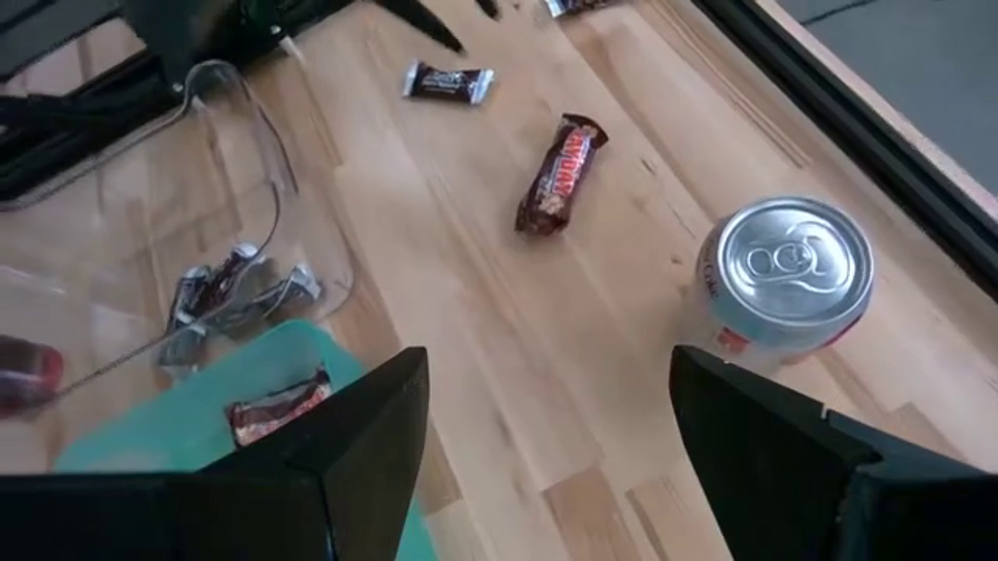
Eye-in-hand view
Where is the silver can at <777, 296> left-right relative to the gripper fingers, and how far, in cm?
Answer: right 9.0 centimeters
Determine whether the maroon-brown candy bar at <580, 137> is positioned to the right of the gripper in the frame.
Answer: yes
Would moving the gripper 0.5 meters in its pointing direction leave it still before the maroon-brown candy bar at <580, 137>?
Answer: no
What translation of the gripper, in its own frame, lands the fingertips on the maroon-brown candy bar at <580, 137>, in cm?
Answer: right 3.9 centimeters, up 2.5 centimeters and forward 27.1 centimeters
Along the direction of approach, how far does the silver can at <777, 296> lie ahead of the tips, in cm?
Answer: 7.8 centimeters
